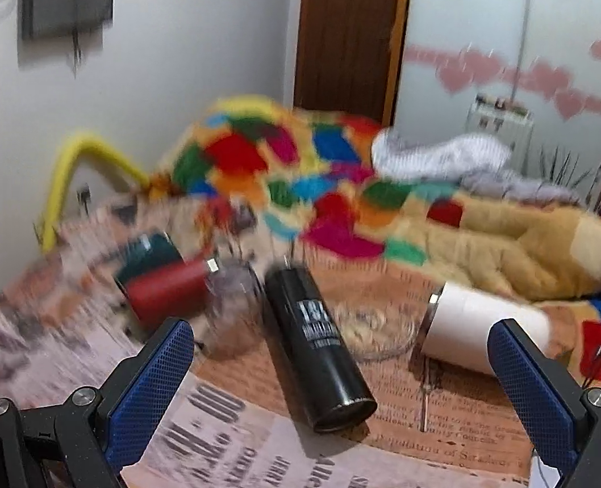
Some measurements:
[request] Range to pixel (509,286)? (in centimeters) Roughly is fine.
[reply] That's 59cm.
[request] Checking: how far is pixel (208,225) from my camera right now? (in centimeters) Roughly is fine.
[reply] The camera is 69cm from pixel (208,225).
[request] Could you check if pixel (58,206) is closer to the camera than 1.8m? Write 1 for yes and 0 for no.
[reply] 1
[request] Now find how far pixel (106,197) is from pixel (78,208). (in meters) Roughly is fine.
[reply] Roughly 0.18m.
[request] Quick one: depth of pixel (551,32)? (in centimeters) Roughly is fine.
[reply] I'd estimate 136cm.
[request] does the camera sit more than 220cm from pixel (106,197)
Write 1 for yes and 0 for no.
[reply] 0
